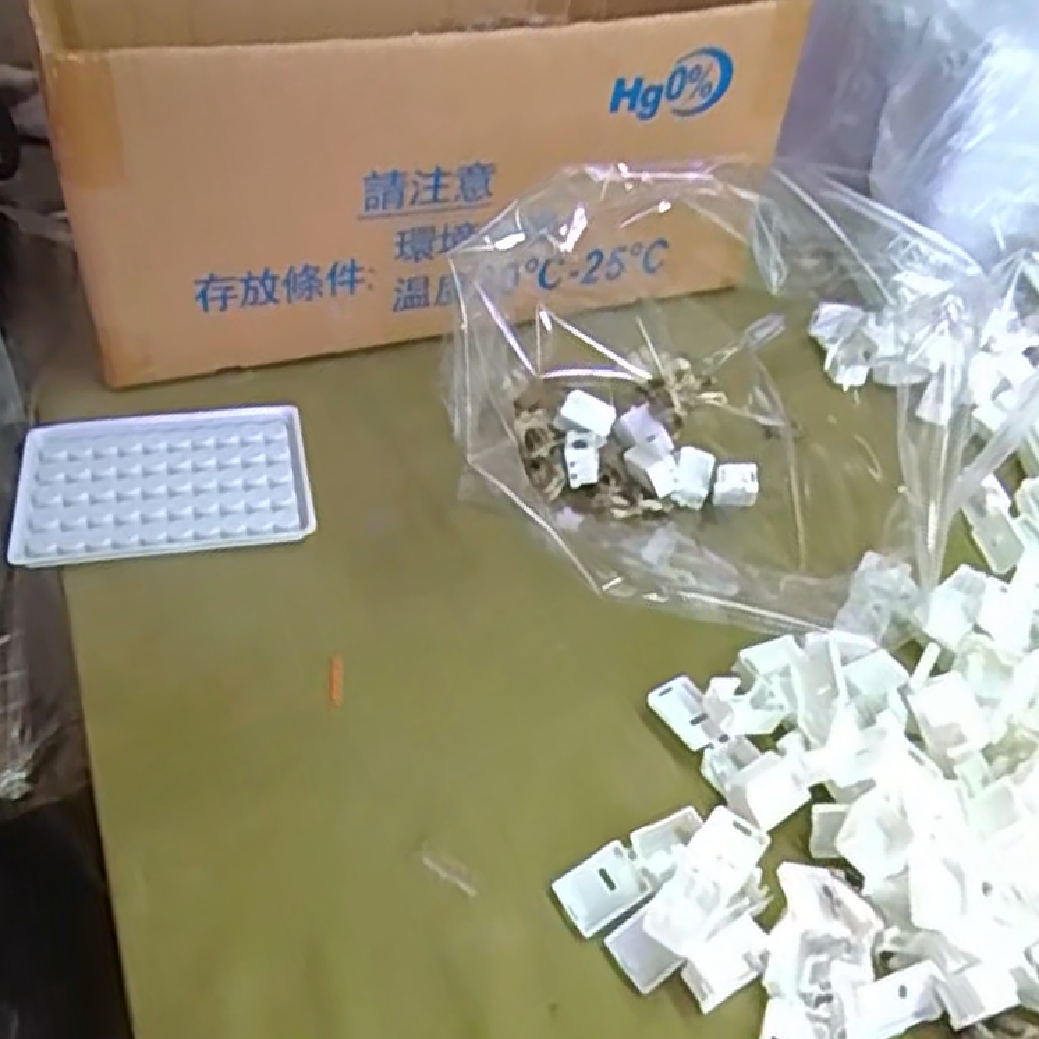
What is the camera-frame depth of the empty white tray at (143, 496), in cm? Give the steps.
Opposite edges: (15, 501), (308, 470)
Physical size across the line of sight: about 13.8 cm
Size in pixels = sqrt((308 - 15)^2 + (501 - 470)^2) = 295 px
Focal length: about 1040 px
Distance from the camera = focal length * physical size / size in pixels = 1040 * 13.8 / 295 = 48.7 cm
